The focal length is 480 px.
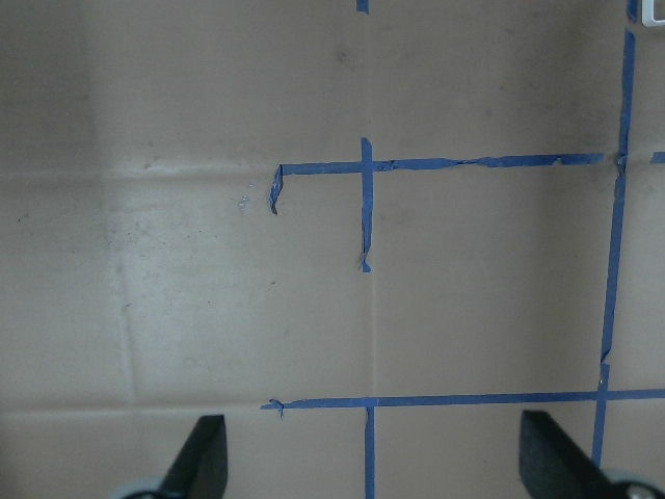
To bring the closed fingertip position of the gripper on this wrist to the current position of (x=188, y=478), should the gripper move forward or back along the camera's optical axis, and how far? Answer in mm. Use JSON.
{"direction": "back", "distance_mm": 49}

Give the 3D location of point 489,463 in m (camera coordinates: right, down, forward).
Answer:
(0.165, 0.228, 0.515)

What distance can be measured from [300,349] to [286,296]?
58mm

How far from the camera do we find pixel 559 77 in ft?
1.438

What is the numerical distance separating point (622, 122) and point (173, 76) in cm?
41.6

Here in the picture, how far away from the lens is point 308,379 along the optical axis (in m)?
0.497

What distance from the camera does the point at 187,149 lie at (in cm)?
45.2

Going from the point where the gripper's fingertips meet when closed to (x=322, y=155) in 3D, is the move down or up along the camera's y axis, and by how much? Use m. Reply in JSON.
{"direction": "up", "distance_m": 0.146}

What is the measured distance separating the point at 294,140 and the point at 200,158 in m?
0.091

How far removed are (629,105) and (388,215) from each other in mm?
242

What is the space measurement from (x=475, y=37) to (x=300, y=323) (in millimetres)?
313

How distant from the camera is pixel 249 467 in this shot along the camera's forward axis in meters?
0.518

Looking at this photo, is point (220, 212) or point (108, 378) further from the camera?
point (108, 378)

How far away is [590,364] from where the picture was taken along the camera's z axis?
19.39 inches

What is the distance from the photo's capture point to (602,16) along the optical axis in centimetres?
42.8

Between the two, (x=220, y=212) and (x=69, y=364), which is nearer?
(x=220, y=212)

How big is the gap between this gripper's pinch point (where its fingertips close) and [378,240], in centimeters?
31.7

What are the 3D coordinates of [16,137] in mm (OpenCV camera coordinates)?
(-299, -105, 451)

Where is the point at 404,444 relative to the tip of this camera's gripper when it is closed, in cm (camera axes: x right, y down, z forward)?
(6.2, 14.8, 35.1)

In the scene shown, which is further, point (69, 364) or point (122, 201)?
point (69, 364)

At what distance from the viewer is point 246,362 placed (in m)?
0.494

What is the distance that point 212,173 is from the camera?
457mm

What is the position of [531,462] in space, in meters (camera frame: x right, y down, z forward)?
(0.056, 0.060, 0.137)

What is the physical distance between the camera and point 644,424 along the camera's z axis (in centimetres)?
50.5

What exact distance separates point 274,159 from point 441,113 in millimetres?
160
